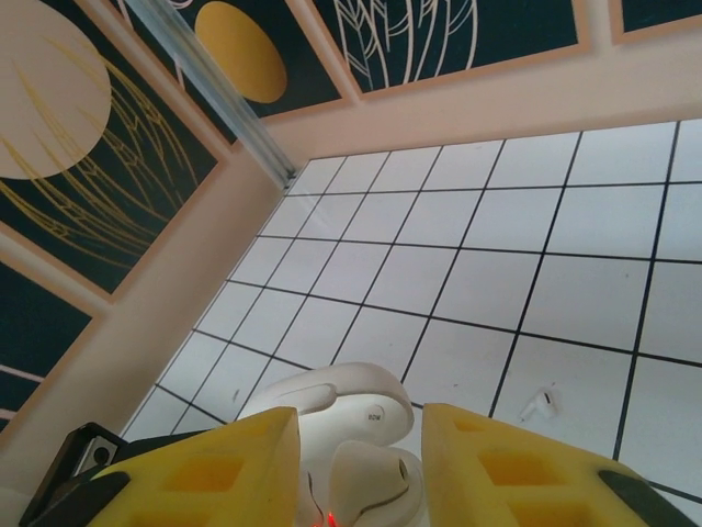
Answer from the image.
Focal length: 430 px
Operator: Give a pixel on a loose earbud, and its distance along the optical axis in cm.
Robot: (536, 407), 37.6 centimetres
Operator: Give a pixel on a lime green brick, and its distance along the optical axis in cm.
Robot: I don't see any lime green brick in this image.
